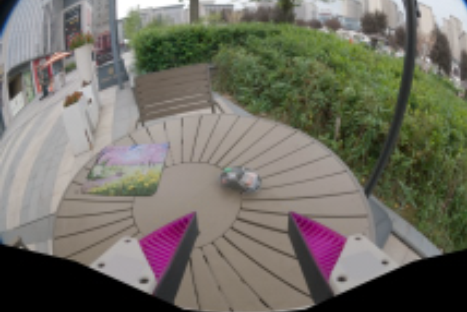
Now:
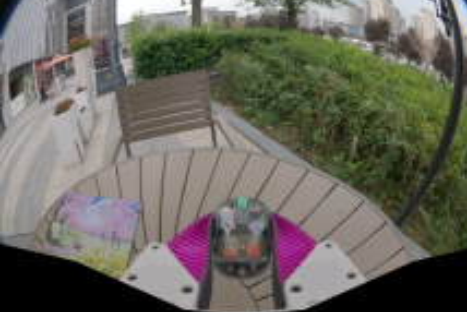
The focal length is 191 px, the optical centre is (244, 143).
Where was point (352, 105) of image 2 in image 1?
[336, 92]
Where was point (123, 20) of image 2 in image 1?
[120, 16]
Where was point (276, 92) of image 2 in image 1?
[268, 82]
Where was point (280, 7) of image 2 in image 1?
[276, 1]
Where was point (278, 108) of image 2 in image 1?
[271, 96]
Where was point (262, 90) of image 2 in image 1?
[256, 80]
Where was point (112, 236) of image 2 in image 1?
[148, 162]
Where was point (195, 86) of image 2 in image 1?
[198, 75]
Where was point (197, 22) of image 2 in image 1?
[195, 18]
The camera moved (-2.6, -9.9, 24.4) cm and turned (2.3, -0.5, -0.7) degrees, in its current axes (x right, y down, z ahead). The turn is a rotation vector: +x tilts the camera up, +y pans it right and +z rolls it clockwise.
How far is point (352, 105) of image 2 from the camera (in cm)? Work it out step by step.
Same point in image 1: (336, 92)
Lens distortion: too large to triangulate
Depth by eye ≈ 152.5 cm
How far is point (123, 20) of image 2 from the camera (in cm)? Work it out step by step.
Same point in image 1: (120, 16)
Lens distortion: too large to triangulate
Depth by eye ≈ 348.1 cm
